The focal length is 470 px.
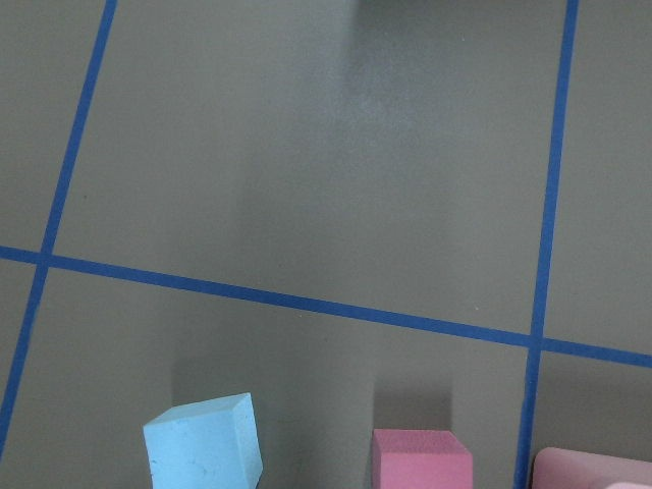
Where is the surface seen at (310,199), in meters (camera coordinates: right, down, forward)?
(-0.013, -0.036, 0.389)

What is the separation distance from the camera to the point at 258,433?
368 millimetres

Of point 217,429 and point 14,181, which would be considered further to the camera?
point 14,181

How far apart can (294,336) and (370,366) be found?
0.064 meters

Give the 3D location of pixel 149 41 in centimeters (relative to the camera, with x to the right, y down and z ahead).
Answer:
(-15.3, -17.5, 40.6)

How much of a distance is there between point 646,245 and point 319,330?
0.908 ft

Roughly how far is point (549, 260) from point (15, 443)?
450mm

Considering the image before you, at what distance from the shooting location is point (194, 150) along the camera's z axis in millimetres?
395

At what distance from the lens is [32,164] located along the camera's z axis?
1.291 feet

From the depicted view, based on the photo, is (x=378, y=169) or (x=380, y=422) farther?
(x=378, y=169)

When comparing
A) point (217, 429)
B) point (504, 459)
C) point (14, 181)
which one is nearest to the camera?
point (217, 429)

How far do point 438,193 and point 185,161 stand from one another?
0.212 meters

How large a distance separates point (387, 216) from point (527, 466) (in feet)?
0.732

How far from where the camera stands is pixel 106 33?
1.336 ft

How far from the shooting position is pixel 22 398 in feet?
1.217

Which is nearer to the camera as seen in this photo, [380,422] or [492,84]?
[380,422]

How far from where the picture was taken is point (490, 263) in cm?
38.2

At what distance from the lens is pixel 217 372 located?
0.373 m

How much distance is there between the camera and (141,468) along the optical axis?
36.5 centimetres

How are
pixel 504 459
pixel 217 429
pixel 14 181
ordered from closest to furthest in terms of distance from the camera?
pixel 217 429 < pixel 504 459 < pixel 14 181

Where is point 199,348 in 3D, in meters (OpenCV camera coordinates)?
(-0.101, 0.085, 0.375)

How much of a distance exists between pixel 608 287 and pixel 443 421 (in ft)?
0.564

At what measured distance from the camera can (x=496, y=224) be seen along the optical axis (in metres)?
0.386
